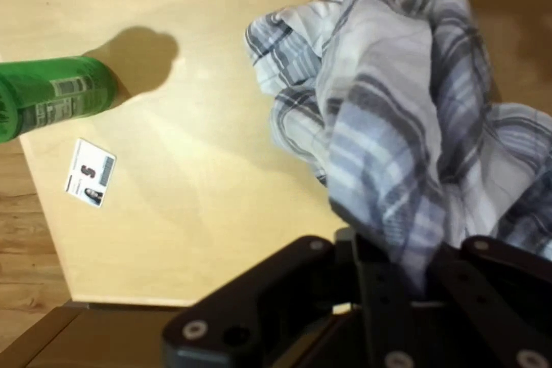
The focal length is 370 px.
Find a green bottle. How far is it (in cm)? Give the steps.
Pixel: (46, 99)
Endpoints: (44, 60), (49, 124)
Apparent span = sqrt((49 - 44)**2 + (124 - 60)**2) = 64 px
True span ~ 6.5 cm
Depth = focal length * true span / apparent span = 370 * 6.5 / 64 = 37.6 cm
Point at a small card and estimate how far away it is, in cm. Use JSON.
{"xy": [90, 173], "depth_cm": 50.1}
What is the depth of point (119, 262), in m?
0.549
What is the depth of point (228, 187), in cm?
48.4
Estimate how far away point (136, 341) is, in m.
0.923
